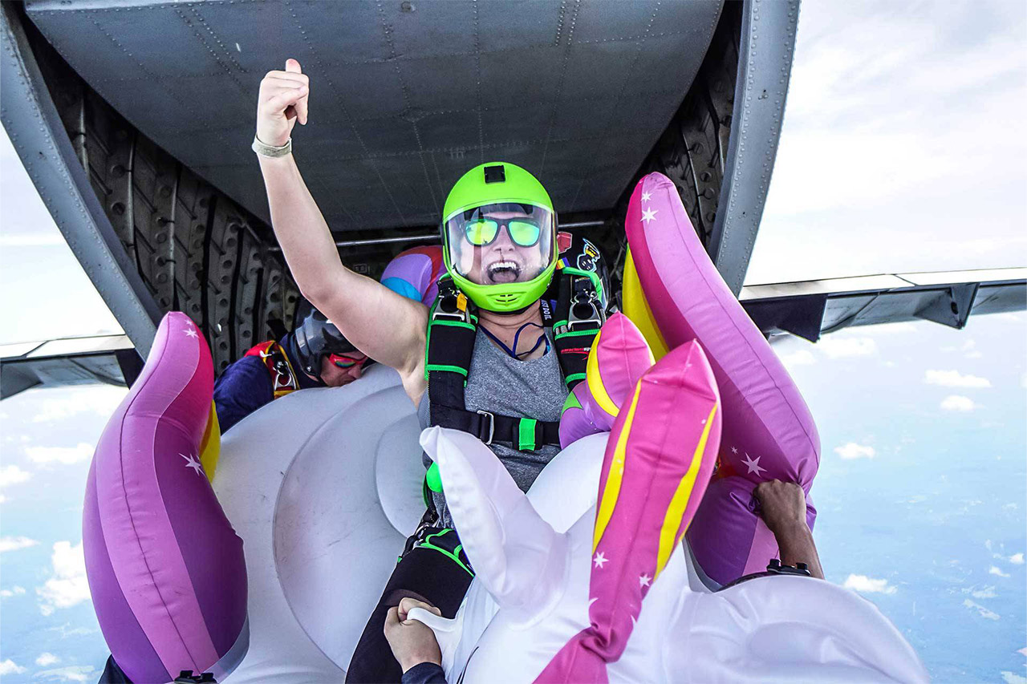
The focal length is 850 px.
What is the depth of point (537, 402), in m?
1.629
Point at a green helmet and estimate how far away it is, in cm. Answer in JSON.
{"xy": [499, 236], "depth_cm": 164.7}
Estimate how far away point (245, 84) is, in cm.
209.9
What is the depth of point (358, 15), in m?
1.884
